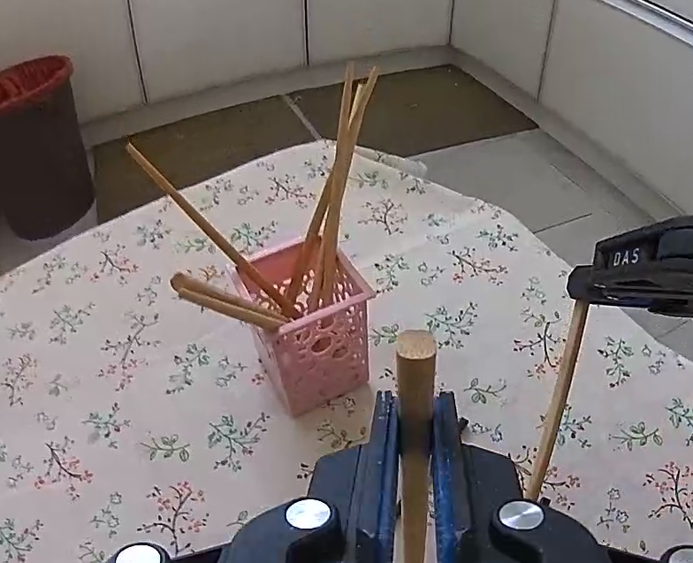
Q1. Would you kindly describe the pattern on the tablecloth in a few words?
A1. Small floral sprigs

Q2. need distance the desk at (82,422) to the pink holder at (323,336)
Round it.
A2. Approx. 22 cm

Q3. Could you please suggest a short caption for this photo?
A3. Robot grippers holding wooden sticks

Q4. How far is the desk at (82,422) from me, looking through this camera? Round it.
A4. Approx. 40 cm

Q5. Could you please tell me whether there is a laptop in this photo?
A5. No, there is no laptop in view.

